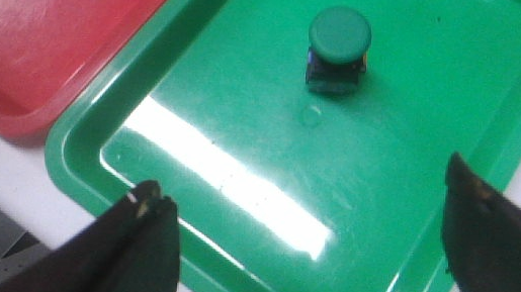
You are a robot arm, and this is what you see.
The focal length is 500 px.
**How far does the green button sit to either side of the jaws (mm)? Reply in plain English.**
20 millimeters to the right, approximately.

**The red tray at pixel 61,3, relative to the gripper: left side or right side? Reply in plain English.**
Left, judging by the image.

**Can you tell me the distance from the gripper's fingers to the green tray at pixel 308,194 (mm)? Reply in plain English.**
Distance is 220 millimeters.

**Determine the axial distance between the fingertips and the red tray at pixel 61,3. Report lengths in mm. Reply in plain English.**
274 millimeters.

